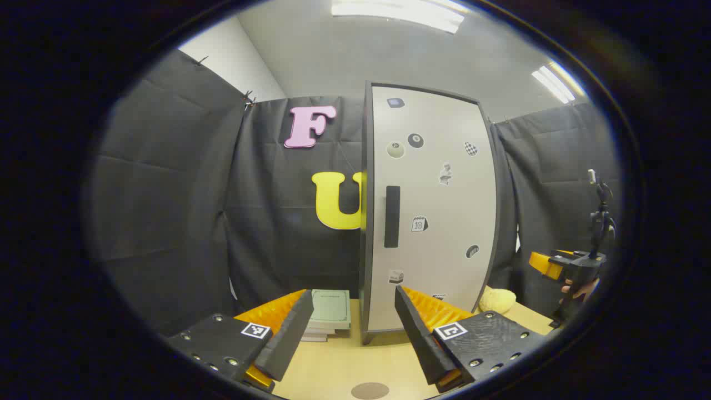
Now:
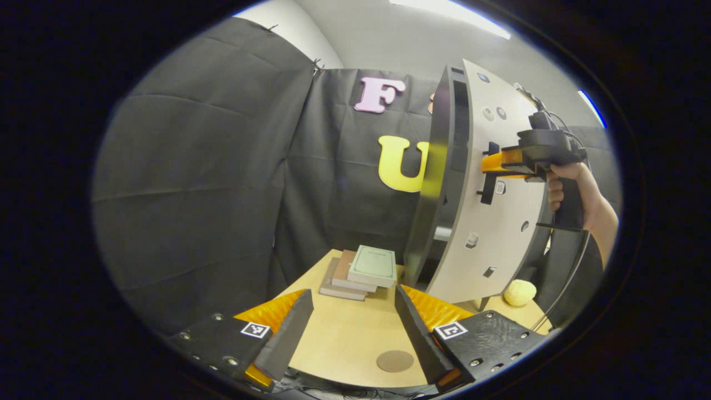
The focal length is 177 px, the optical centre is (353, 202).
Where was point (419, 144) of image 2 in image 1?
[354, 176]
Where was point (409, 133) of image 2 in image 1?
[343, 164]
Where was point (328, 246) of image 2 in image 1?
[285, 290]
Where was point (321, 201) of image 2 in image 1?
[265, 250]
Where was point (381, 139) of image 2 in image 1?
[314, 177]
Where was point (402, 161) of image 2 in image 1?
[340, 198]
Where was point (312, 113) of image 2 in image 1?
[243, 157]
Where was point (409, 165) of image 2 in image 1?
[346, 201]
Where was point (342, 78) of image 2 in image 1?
[272, 112]
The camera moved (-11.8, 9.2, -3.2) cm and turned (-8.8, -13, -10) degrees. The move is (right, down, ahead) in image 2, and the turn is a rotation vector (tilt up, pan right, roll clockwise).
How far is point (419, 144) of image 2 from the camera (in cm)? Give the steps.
Match in image 1: (354, 176)
Lens distortion: too large to triangulate
Depth ≈ 88.9 cm
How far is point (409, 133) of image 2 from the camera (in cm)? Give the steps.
Match in image 1: (343, 164)
Lens distortion: too large to triangulate
Depth ≈ 90.7 cm
